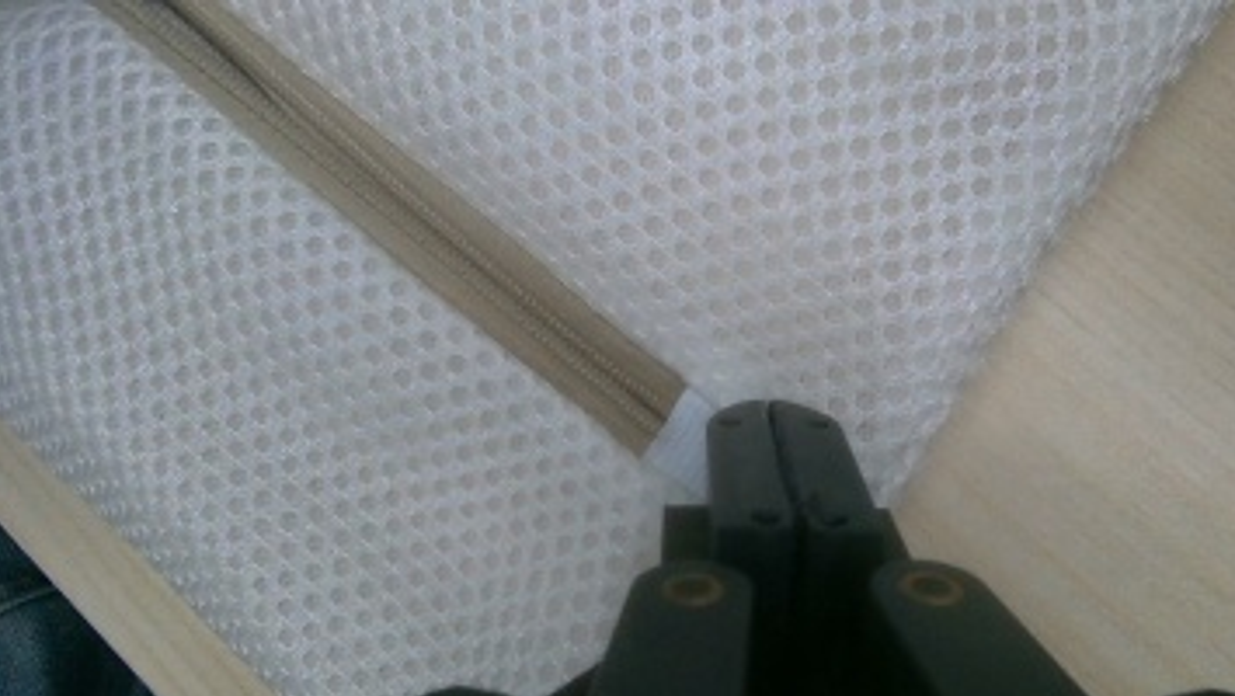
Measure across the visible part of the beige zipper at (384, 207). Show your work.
Physical size: about 1.1 cm
Edges: (366, 231), (418, 166)
Apparent size = sqrt((418 - 366)^2 + (231 - 166)^2) = 83 px
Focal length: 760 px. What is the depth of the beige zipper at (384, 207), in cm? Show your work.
Distance = focal length * physical size / apparent size = 760 * 1.1 / 83 = 10.1 cm
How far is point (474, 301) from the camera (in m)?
0.099
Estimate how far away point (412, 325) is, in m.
0.097
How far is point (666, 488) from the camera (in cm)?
9.5
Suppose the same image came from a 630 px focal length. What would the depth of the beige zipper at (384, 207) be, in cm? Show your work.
Distance = focal length * physical size / apparent size = 630 * 1.1 / 83 = 8.3 cm
